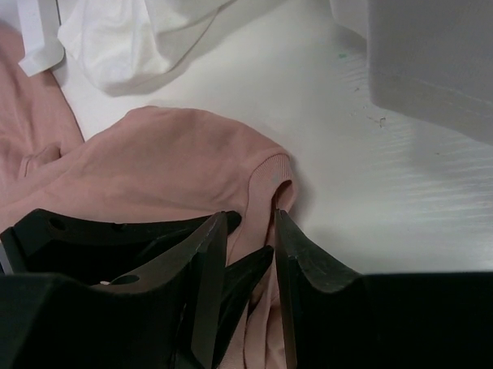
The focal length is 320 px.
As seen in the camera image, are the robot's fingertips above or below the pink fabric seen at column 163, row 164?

below

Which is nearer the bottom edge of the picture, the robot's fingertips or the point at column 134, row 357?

the point at column 134, row 357

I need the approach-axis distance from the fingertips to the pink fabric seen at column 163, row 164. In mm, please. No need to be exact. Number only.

73

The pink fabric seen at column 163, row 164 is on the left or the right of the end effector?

left

